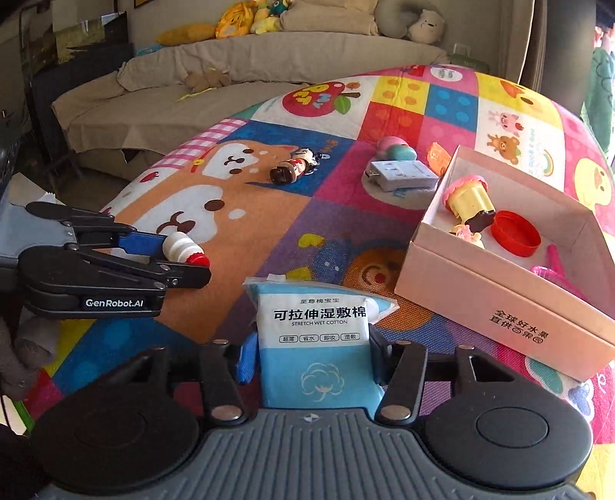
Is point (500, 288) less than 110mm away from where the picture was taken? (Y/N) N.
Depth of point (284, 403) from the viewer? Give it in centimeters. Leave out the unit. 10.5
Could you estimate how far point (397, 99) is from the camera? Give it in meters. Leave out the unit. 0.437
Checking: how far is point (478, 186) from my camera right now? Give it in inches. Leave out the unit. 9.7
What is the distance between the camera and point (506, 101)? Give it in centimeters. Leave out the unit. 39.9
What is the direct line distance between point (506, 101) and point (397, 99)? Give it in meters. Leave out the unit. 0.234
